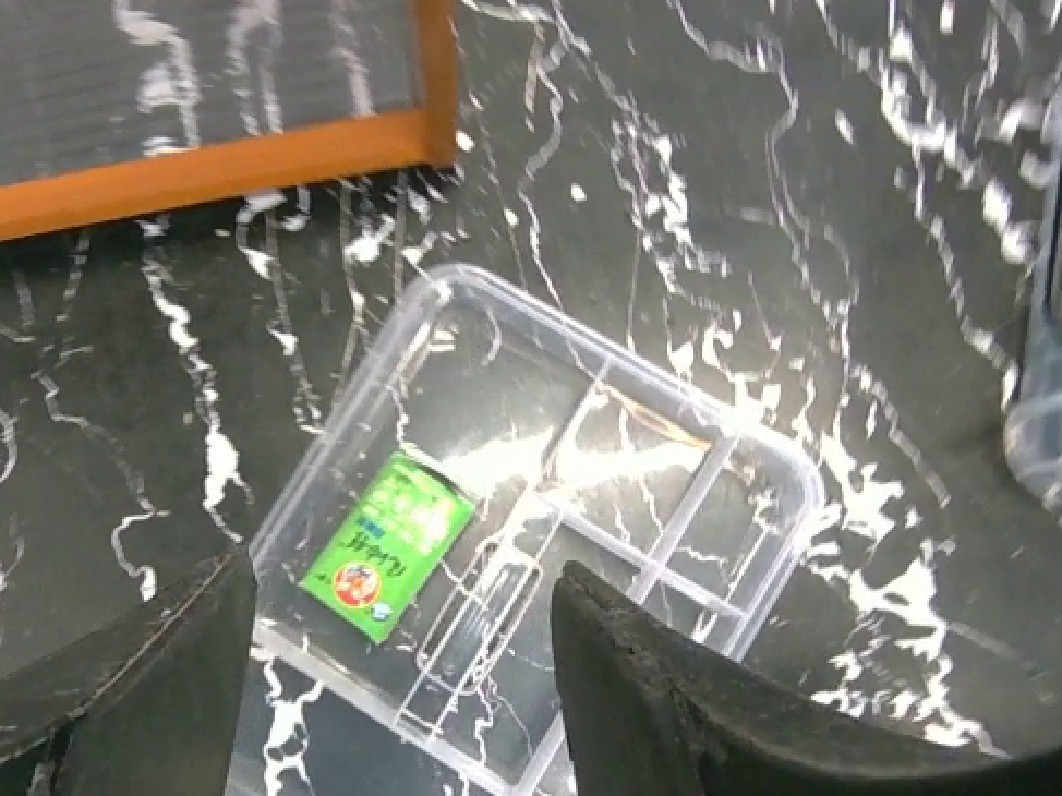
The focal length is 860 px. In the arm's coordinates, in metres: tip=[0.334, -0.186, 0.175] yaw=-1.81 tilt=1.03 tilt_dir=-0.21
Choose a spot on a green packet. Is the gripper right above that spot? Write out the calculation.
Green packet: at (402, 528)
Going straight down, the gripper lands at: (426, 593)
Offset right in the picture ≈ -0.007 m
Offset up in the picture ≈ 0.021 m
Picture right, in the arm's axes = (cos(yaw), sin(yaw)) = (cos(-1.81), sin(-1.81)) = (-0.237, -0.972)
Picture up, in the arm's axes = (-sin(yaw), cos(yaw)) = (0.972, -0.237)
Move = offset right * picture right + offset up * picture up = -0.007 * (-0.237, -0.972) + 0.021 * (0.972, -0.237) = (0.022, 0.002) m
Target = tip + move = (0.334, -0.186) + (0.022, 0.002) = (0.356, -0.184) m
Length of the move = sqrt(0.022^2 + 0.002^2) = 0.022 m
Lined up (within 0.02 m)? 0.022 >= 0.02, so no
